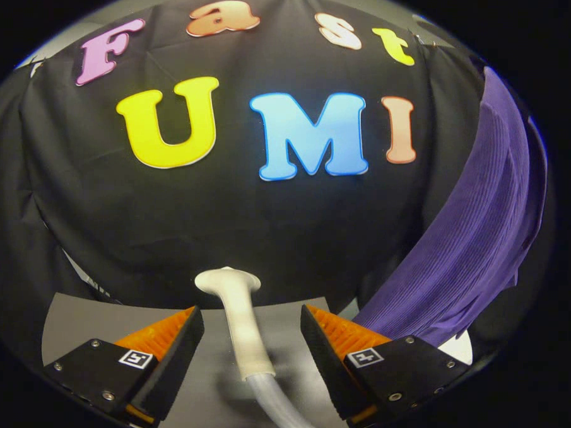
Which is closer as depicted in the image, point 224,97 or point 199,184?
point 224,97

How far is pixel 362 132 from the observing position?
0.651 metres

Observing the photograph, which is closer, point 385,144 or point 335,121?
point 335,121

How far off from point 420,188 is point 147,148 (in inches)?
45.88

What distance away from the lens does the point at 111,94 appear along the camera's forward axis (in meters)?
0.356

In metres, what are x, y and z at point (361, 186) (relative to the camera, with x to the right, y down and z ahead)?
(0.295, -0.123, 0.758)

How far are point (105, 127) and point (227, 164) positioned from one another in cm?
44.5

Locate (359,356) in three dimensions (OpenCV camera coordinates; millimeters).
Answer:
(38, 72, 67)

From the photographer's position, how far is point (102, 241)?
53.1 centimetres

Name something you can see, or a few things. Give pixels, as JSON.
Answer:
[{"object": "clear glossy hose", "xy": [283, 410]}]

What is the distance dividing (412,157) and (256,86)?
0.712m

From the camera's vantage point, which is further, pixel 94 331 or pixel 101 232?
pixel 101 232

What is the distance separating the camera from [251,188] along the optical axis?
2.209ft

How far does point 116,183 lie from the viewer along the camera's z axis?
0.499 m

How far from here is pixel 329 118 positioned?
0.603m

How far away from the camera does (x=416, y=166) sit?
797mm

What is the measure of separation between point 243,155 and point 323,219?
401 millimetres

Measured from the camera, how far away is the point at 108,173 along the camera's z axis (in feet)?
1.545
